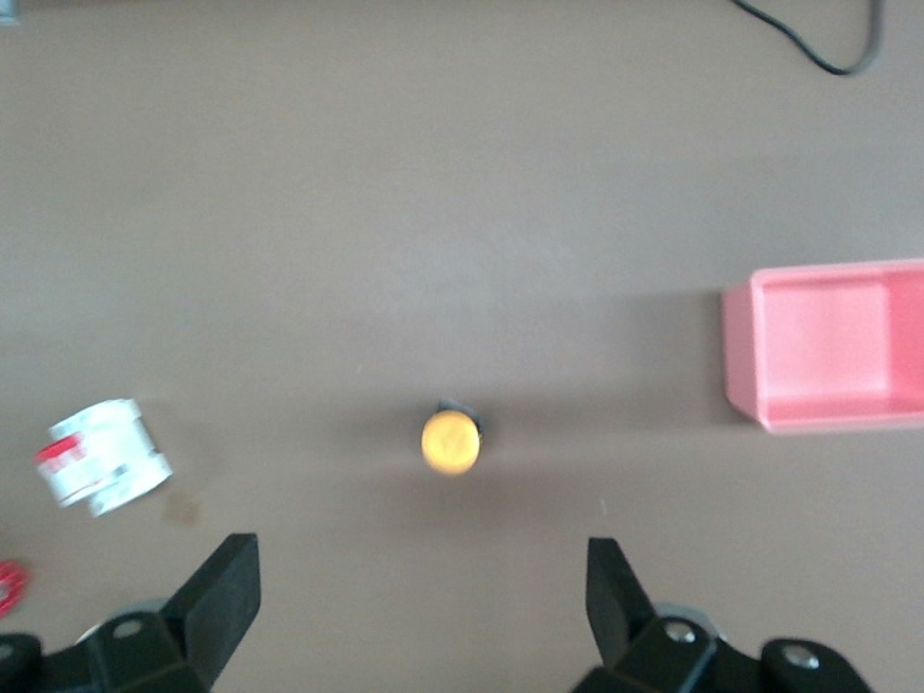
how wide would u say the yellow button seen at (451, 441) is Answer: 0.040 m
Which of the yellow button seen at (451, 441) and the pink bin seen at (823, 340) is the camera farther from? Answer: the pink bin
